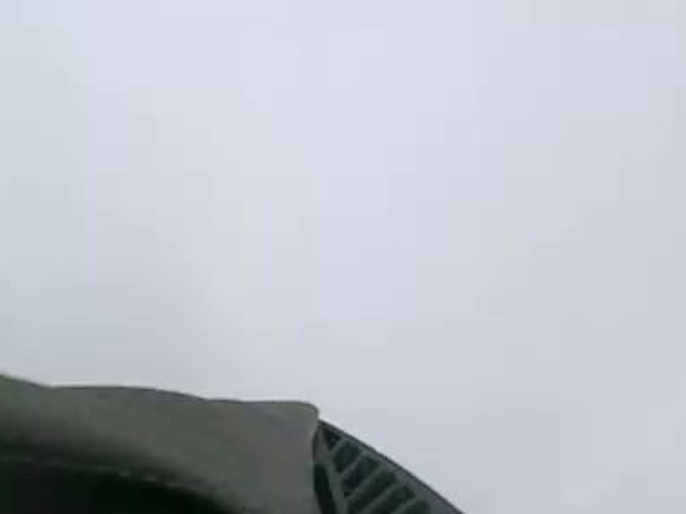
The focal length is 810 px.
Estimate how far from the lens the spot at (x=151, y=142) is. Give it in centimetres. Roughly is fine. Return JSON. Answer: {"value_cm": 51}
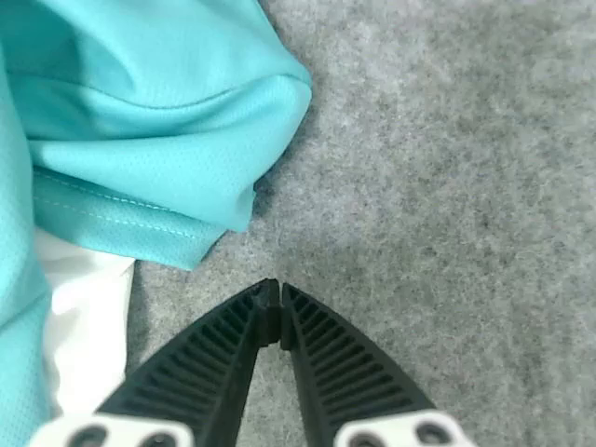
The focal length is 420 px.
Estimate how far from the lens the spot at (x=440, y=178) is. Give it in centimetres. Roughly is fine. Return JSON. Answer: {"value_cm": 14}
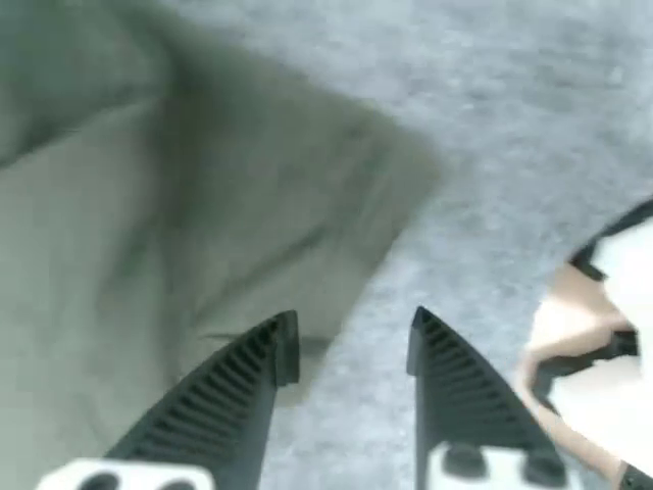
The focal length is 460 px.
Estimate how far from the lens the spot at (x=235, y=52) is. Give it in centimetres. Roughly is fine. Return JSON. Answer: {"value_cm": 14}
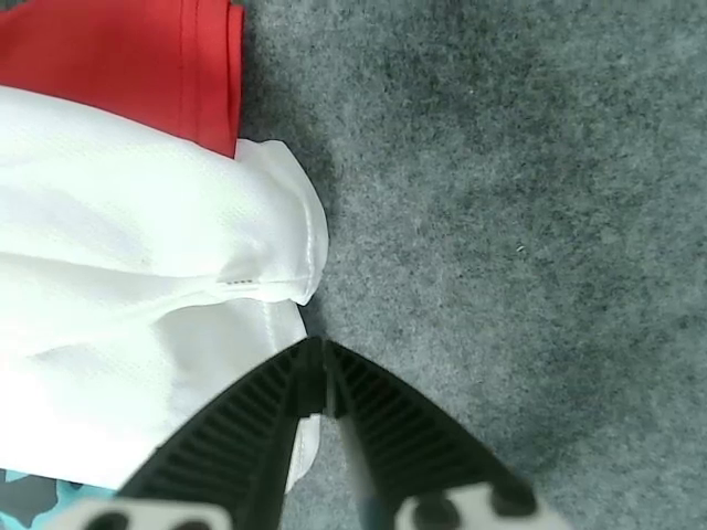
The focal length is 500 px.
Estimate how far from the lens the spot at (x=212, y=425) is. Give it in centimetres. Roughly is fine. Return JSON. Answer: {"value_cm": 10}
